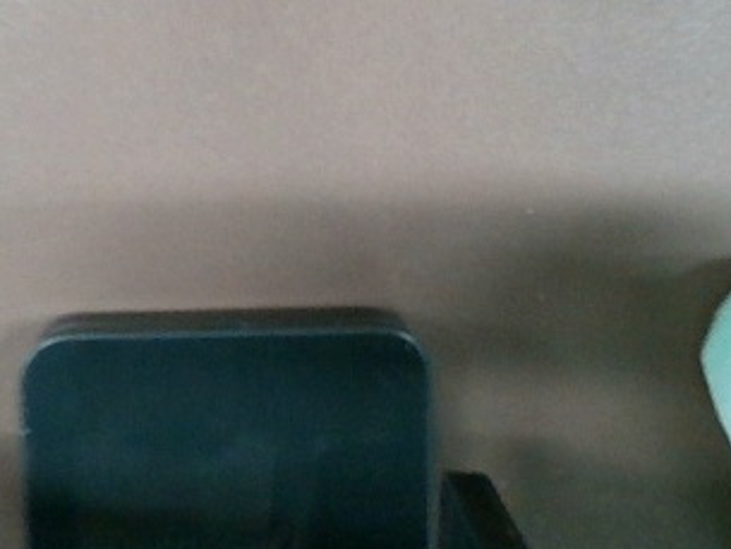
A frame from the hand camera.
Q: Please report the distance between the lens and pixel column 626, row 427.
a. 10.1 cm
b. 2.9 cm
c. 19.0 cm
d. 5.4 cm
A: c
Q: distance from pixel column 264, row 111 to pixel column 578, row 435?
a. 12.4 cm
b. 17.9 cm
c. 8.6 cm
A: c
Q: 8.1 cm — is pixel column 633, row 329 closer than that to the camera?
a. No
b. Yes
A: a
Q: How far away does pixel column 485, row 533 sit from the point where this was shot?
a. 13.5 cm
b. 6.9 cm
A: a
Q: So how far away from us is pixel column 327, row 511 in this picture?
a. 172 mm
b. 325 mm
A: a
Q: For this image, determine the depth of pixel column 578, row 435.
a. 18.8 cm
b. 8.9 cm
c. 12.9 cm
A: a
